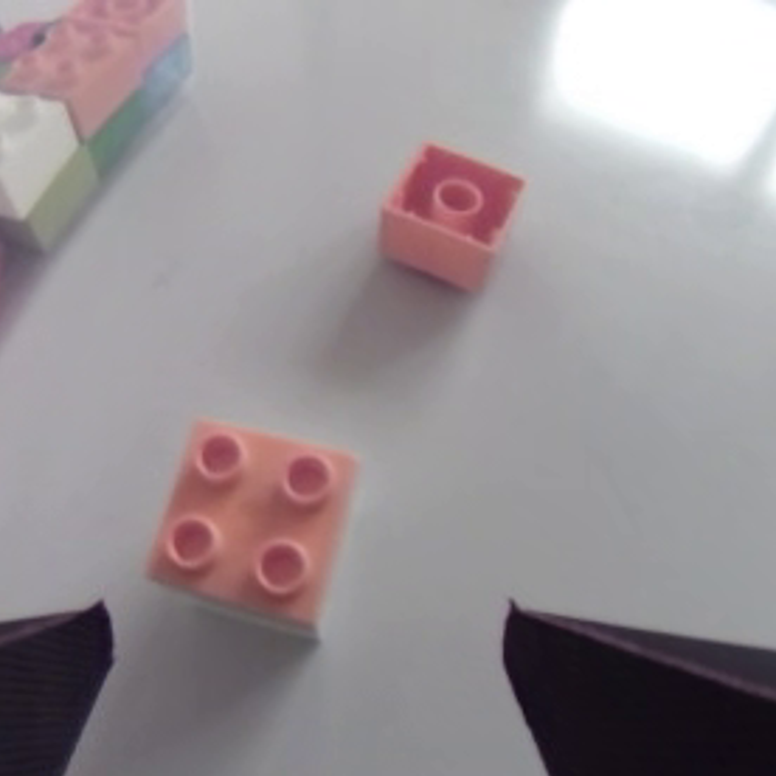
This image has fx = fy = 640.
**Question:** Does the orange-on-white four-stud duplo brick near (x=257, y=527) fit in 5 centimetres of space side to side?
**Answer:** Yep

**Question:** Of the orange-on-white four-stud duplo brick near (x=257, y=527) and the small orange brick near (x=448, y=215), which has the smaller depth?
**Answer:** The orange-on-white four-stud duplo brick

